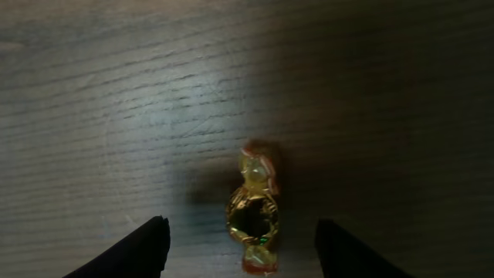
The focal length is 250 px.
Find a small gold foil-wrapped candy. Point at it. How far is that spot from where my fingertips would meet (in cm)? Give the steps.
Where the fingertips would meet: pixel (246, 219), depth: about 9.9 cm
Small gold foil-wrapped candy: pixel (252, 224), depth: about 9.8 cm
Ahead = object depth - fingertip depth = 9.8 - 9.9 = -0.1 cm
Right of the fingertips: about 0.2 cm
Down from the fingertips: about 0.2 cm
Straight-line distance = sqrt(ahead^2 + right^2 + down^2) = sqrt((-0.1)^2 + 0.2^2 + 0.2^2) = 0.3 cm
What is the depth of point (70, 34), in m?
0.099
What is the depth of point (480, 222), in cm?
10.6
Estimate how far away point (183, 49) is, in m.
0.099
